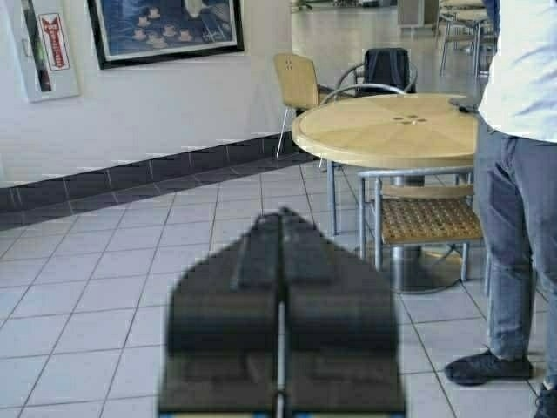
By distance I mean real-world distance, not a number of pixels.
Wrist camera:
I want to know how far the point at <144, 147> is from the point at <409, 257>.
5.9 feet.
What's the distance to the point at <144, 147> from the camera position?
11.1 feet.
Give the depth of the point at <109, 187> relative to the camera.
11.1 feet.
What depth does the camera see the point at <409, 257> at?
7.8 feet.
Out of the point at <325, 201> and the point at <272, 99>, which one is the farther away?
The point at <272, 99>.
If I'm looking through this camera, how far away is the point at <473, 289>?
7.3 feet.
